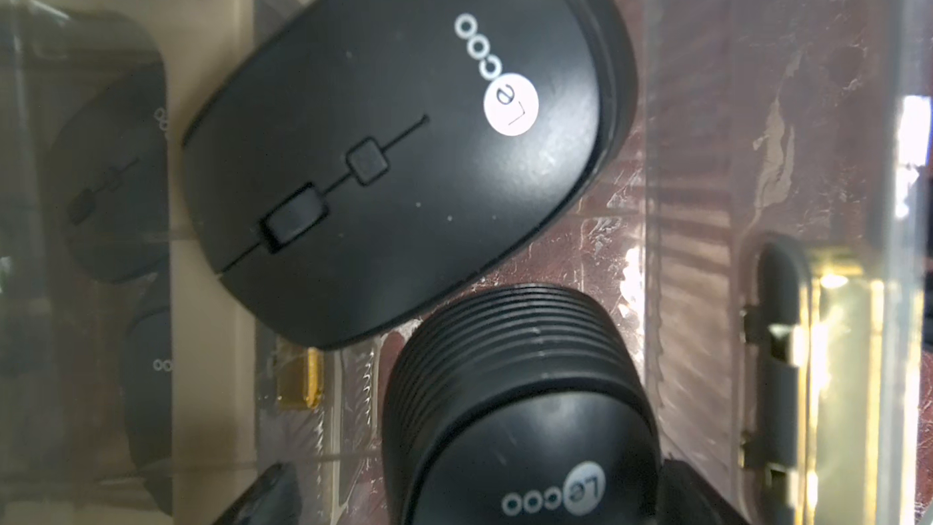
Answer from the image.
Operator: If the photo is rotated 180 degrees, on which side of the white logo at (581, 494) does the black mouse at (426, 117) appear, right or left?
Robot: Right.
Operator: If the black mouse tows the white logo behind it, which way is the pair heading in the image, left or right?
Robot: Left.
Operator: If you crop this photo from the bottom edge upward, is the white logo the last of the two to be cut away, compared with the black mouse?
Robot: No.
